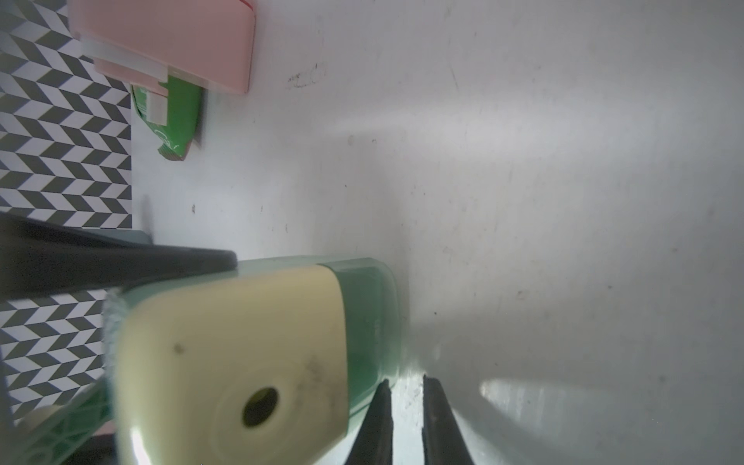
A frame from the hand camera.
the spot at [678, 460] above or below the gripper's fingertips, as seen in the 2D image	Below.
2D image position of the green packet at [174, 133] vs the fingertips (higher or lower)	Higher.
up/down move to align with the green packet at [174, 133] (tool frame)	Up by 64 mm.
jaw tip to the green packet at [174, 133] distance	266 mm.
